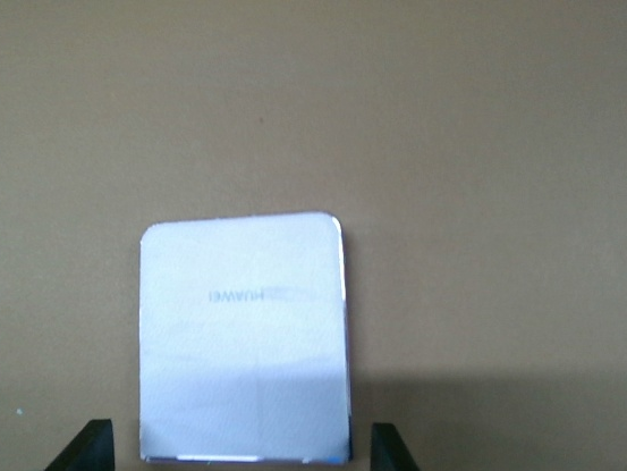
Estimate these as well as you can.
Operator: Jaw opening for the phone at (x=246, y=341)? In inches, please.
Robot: 3.0 inches, roughly.
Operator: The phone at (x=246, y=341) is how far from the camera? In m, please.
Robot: Roughly 0.155 meters from the viewpoint.
